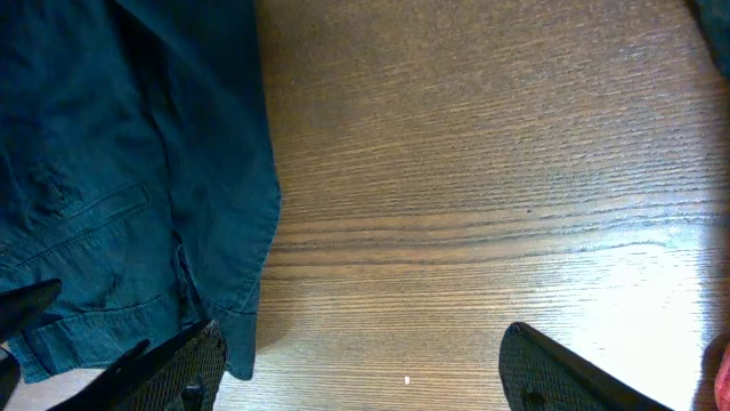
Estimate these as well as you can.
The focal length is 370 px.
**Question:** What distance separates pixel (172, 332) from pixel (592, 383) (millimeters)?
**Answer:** around 250 mm

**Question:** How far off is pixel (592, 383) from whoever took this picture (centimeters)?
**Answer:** around 6.2 cm

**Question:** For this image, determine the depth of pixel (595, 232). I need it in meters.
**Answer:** around 0.181 m

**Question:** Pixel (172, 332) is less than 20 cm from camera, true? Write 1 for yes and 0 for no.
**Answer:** 0

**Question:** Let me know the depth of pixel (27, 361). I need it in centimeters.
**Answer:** around 28.0 cm

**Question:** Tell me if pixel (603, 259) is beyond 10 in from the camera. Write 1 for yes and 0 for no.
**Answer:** 0

